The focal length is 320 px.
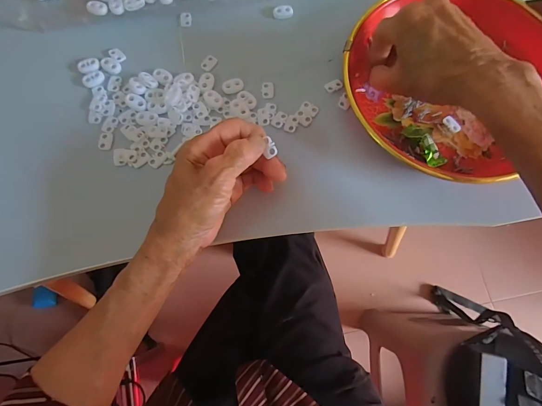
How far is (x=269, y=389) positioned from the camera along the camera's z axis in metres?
0.366

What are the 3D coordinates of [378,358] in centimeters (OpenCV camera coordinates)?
(28.2, 40.9, 84.7)

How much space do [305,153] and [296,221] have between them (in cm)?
6.8

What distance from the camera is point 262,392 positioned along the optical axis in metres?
0.367

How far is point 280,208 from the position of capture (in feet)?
1.011

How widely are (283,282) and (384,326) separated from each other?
1.913ft

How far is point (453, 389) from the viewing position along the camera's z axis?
62.0 cm

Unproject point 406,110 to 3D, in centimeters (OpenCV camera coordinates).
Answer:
(13.6, -9.3, 32.2)

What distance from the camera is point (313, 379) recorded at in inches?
15.17

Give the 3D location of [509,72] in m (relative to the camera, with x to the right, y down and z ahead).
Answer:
(0.164, -0.090, 0.222)

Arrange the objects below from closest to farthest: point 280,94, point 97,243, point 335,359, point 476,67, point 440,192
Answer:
1. point 476,67
2. point 440,192
3. point 280,94
4. point 335,359
5. point 97,243

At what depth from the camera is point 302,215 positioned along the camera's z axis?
0.313 meters

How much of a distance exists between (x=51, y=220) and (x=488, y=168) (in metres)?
0.529

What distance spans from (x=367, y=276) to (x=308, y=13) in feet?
2.624

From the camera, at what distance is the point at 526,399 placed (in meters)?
0.575

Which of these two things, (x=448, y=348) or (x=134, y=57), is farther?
(x=448, y=348)

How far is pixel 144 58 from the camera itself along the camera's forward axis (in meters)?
0.337

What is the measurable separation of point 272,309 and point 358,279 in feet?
2.057

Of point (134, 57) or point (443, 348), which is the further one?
point (443, 348)

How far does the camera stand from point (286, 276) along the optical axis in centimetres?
43.2

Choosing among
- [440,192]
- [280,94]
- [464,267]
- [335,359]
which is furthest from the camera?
[464,267]

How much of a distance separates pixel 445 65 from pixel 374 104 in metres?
0.094

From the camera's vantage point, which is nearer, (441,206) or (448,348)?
(441,206)
